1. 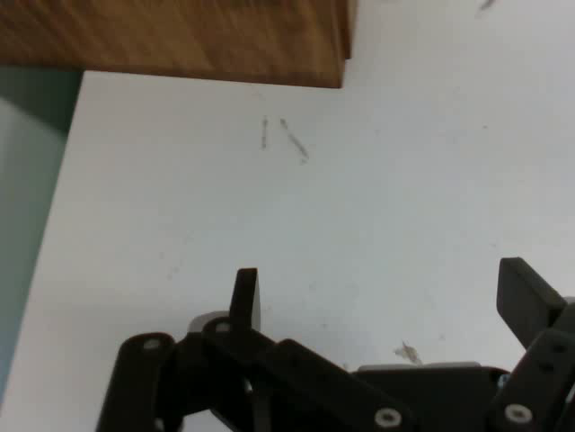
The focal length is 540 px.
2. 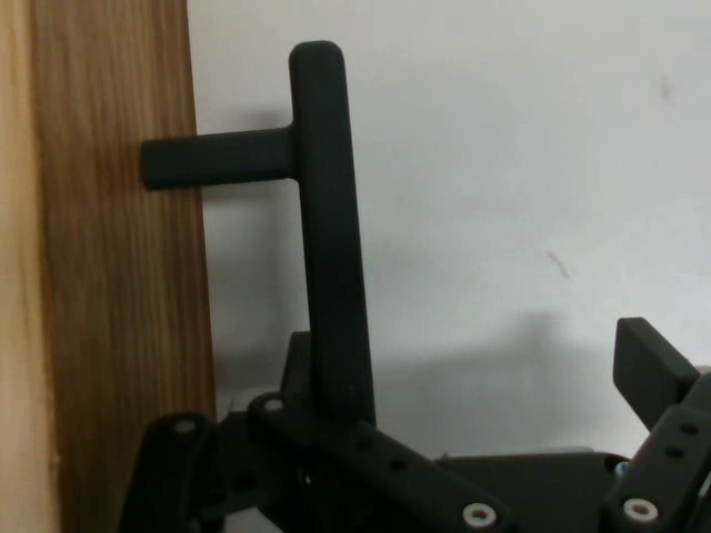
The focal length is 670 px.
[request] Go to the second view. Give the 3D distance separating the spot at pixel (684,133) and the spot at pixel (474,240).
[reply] Somewhere around 71 millimetres.
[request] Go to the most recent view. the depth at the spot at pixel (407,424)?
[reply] Approximately 201 millimetres.
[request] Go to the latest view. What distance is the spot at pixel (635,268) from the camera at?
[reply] 204 millimetres from the camera.
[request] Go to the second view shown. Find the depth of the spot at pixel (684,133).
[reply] It's about 204 millimetres away.
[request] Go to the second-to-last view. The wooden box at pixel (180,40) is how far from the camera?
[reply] 419 millimetres from the camera.
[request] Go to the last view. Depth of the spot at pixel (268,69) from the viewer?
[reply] It's roughly 200 millimetres from the lens.
